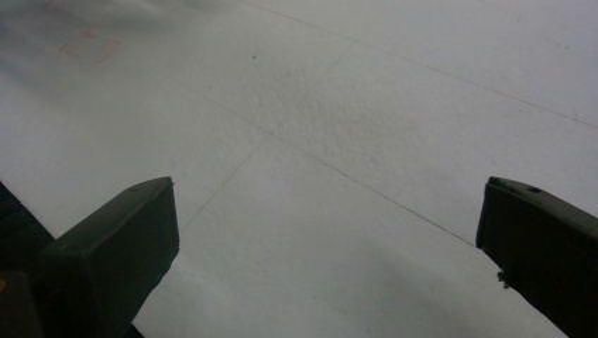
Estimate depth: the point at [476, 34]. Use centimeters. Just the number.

20.5

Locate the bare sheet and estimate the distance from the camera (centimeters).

[339, 127], 17.6 centimeters

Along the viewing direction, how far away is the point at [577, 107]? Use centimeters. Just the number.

17.0

